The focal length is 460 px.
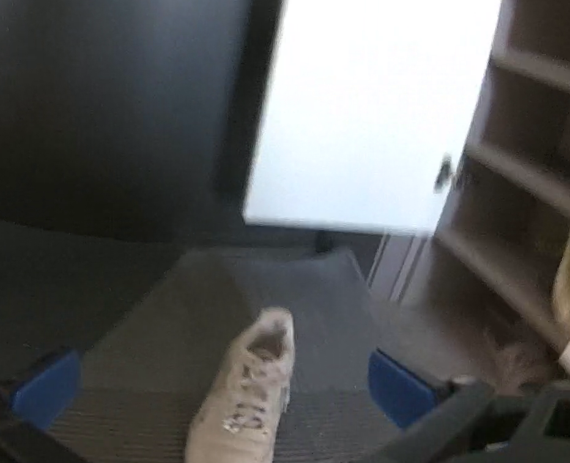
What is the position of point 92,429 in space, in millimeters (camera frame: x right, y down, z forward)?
(-237, 248, 491)

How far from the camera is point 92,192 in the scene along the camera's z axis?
82.4 centimetres

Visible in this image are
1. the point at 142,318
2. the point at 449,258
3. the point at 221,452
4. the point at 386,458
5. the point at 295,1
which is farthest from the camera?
the point at 449,258

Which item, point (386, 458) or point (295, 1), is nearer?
point (386, 458)

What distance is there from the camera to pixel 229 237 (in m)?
0.949

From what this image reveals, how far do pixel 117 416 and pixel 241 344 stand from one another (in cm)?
19.0

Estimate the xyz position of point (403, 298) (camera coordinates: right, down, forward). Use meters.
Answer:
(0.249, 0.137, 0.912)

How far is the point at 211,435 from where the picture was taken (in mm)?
477

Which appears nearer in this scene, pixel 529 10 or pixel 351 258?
pixel 529 10

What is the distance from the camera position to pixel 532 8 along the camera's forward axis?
659 millimetres

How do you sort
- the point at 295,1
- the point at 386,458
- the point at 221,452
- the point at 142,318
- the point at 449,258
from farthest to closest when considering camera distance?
the point at 449,258 → the point at 142,318 → the point at 295,1 → the point at 221,452 → the point at 386,458

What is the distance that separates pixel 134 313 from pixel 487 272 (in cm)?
60.6

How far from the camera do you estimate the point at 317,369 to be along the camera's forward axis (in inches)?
27.35

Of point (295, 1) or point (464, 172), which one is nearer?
point (295, 1)

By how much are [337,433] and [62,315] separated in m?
0.460

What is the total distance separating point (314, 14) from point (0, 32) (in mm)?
551

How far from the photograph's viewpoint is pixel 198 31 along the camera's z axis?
0.747m

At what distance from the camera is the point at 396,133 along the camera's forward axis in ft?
2.371

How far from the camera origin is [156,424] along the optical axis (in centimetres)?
52.8

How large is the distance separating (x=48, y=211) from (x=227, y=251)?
15.09 inches

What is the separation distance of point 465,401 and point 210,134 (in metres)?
0.806

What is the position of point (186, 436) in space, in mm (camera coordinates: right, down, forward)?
(-120, 260, 523)

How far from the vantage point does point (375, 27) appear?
2.055 ft
